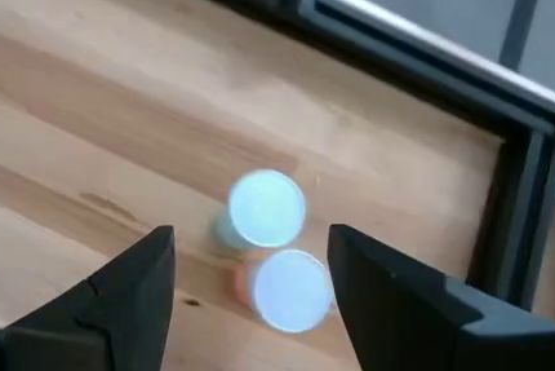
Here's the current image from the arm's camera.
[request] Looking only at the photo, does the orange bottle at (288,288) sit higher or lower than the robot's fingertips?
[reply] lower
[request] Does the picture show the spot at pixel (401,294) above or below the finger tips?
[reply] below
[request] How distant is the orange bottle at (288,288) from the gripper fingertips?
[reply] 3.4cm
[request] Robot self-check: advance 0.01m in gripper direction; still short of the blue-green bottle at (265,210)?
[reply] yes
